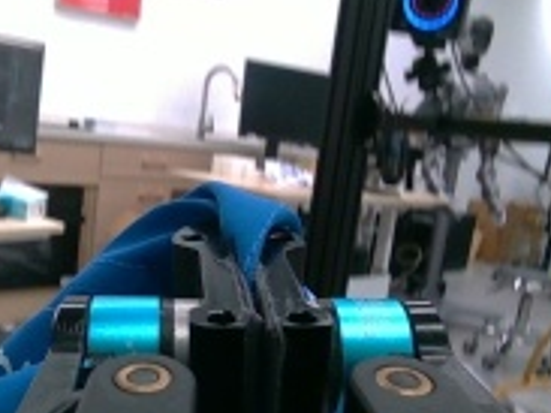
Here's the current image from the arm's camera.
Is the point at [203, 176] nearer than 1.3 m to the camera or not? True or false?
=> False.
Give the depth of the point at [79, 396] relative to the camera.
=> 0.07 m.
Of the point at [19, 209] and the point at [227, 22], which one is farther from the camera?
=> The point at [227, 22].
Guess how far the point at [453, 167] is from the lens.
=> 3.63 m.
